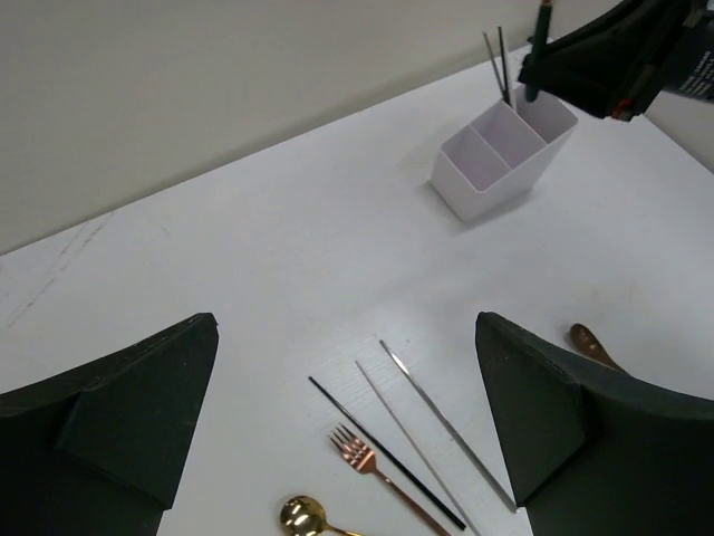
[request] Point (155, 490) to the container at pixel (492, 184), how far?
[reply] 52.7 centimetres.
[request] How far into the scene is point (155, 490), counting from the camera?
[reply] 10.7 centimetres.
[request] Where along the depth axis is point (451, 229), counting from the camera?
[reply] 62.2 centimetres.
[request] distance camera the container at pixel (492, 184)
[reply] 55.6 centimetres.
